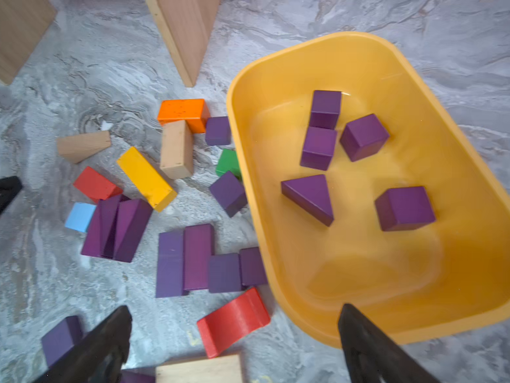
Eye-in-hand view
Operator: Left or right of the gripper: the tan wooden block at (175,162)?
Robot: Left.
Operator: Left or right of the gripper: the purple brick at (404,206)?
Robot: Right.
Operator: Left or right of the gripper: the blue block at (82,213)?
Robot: Left.
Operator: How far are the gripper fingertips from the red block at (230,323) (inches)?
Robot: Around 4.5 in.
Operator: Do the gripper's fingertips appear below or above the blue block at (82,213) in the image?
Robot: Below.
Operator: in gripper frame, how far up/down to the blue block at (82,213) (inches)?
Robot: 1.7 in down.
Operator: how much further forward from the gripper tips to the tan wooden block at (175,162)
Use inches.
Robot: Around 6.8 in.
